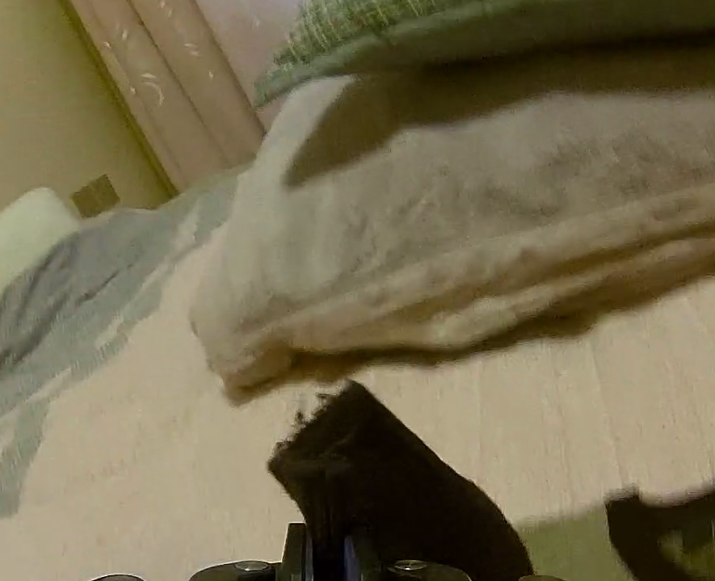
the spot at <476, 279> depth (from camera) - 35.2cm
camera proximity the spot at <246, 490> vs the spot at <90, 267> - the spot at <246, 490>
the spot at <216, 14> to the spot at <246, 490> straight line - 143.8cm
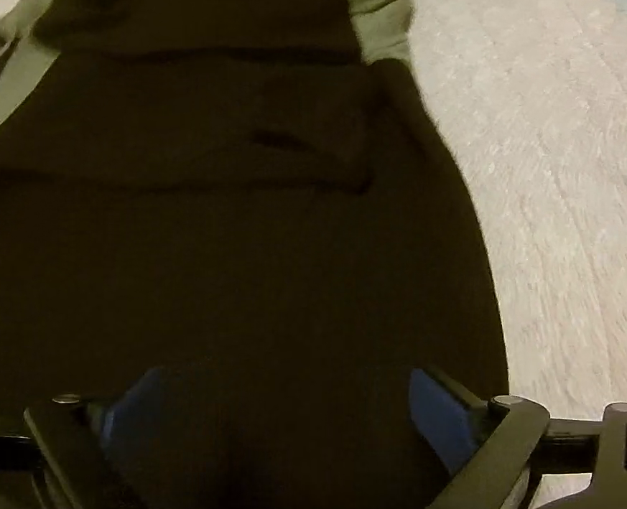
the spot at <212, 59> depth (from camera) - 32.3cm
the spot at <472, 215> to the spot at <214, 85> straight line - 17.2cm
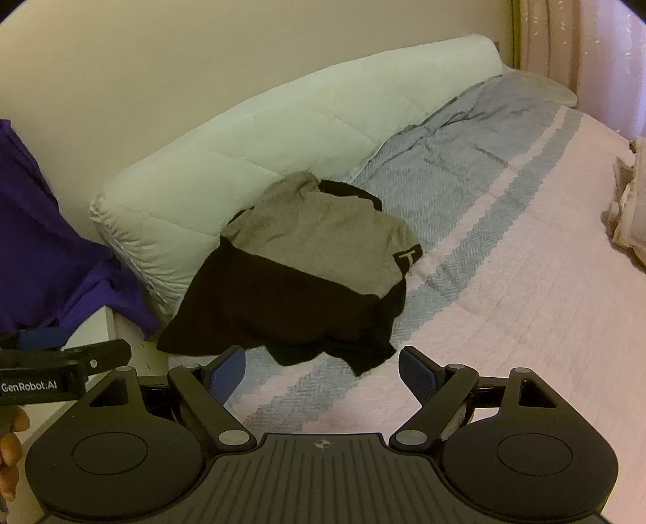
the spot at <269, 23> depth (from camera) - 46.5cm
the spot at <546, 238> to the spot at <263, 143> straight line - 54.5cm
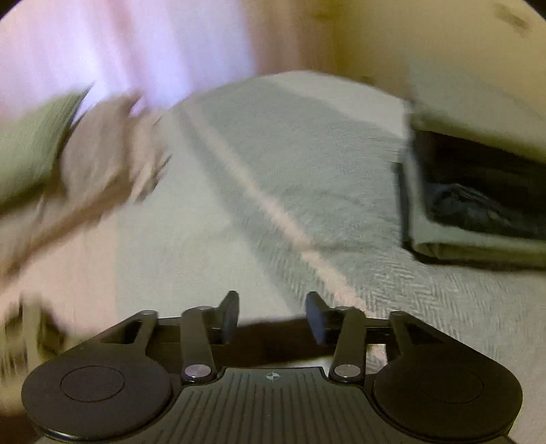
the spot at <184, 147> depth (from camera) - 58.8cm
the spot at <400, 101> to the spot at <108, 204> straight line - 75.6cm
